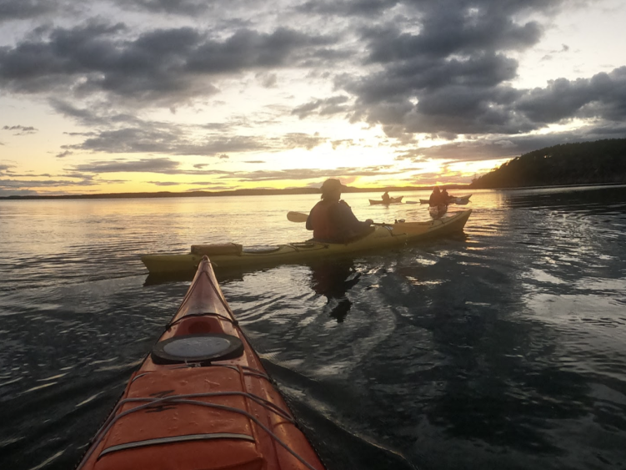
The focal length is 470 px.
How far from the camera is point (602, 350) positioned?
18.6ft

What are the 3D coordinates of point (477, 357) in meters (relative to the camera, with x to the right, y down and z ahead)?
(2.09, 1.55, 5.84)

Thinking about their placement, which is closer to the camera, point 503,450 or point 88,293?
point 503,450

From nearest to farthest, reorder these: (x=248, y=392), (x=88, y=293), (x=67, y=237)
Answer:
(x=248, y=392)
(x=88, y=293)
(x=67, y=237)

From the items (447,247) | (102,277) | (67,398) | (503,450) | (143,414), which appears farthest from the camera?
(447,247)

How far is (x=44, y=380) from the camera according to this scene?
5965mm

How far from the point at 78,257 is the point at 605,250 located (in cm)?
1685

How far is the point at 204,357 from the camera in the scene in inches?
153

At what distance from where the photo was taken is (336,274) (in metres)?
12.2

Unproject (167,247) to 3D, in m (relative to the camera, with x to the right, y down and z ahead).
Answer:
(-5.92, 0.50, 19.85)

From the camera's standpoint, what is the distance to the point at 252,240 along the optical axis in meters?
21.8

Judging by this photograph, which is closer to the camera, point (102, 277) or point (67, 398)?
point (67, 398)

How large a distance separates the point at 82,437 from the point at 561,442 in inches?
169

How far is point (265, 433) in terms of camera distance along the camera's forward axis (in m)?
2.94

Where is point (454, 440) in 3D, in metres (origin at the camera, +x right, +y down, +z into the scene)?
(1.26, 1.81, 4.12)

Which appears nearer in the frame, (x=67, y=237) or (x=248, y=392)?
(x=248, y=392)

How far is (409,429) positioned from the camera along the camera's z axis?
4351mm

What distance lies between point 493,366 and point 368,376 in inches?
59.8

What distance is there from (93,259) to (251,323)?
33.6 feet

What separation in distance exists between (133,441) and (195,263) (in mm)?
10729

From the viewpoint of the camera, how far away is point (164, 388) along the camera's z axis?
302 cm

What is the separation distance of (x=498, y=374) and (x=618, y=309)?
3384mm

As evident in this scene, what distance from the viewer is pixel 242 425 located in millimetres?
2581
